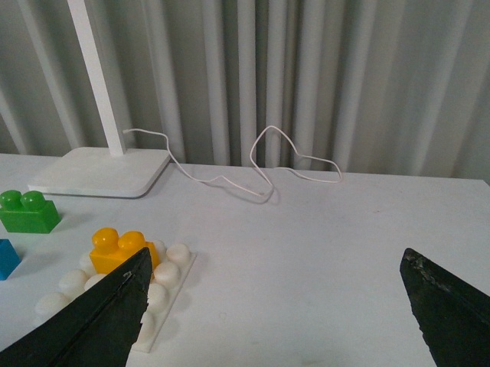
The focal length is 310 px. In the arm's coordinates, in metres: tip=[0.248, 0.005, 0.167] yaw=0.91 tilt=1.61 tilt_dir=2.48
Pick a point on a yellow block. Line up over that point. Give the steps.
Yellow block: at (119, 246)
Spot straight below the gripper: below the image
Gap right in the image: about -0.138 m
Gap up in the image: about 0.165 m
Image right, in the arm's axes = (cos(yaw), sin(yaw)) = (cos(0.91), sin(0.91)) = (0.614, 0.790)
Image up, in the arm's axes = (-sin(yaw), cos(yaw)) = (-0.790, 0.614)
Move = gap right * image right + gap up * image up = -0.138 * (0.614, 0.790) + 0.165 * (-0.790, 0.614) = (-0.215, -0.008) m
New position = tip + move = (0.248, 0.005) + (-0.215, -0.008) = (0.033, -0.003) m
Length of the move = sqrt((-0.215)^2 + (-0.008)^2) = 0.215 m
Lined up to begin with (within 0.02 m)? 0.215 >= 0.02, so no
